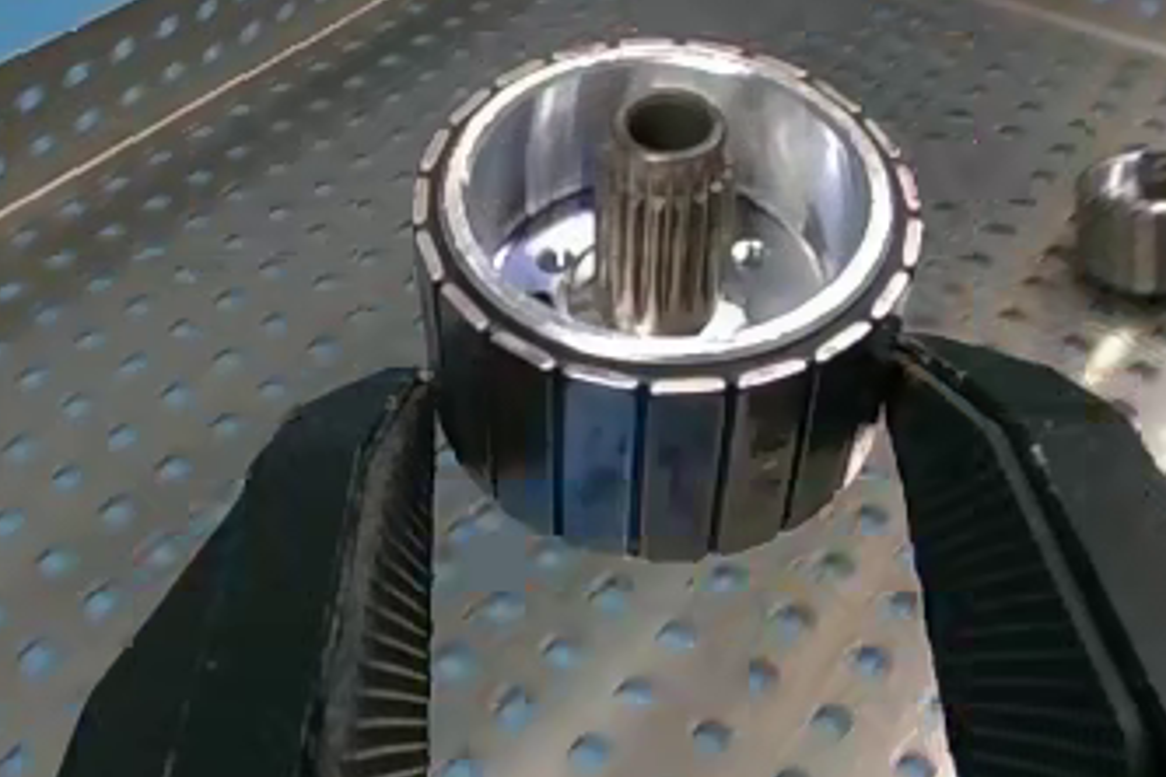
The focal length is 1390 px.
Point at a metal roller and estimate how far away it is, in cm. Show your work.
Pixel: (670, 236)
Opposite edges: (586, 545), (711, 45)
Apparent size = sqrt((711 - 586)**2 + (545 - 45)**2) = 515 px
True size ~ 3.9 cm
Depth = focal length * true size / apparent size = 1390 * 3.9 / 515 = 10.5 cm
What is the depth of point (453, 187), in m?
0.099
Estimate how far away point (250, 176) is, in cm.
34.9
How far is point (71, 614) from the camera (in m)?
0.249
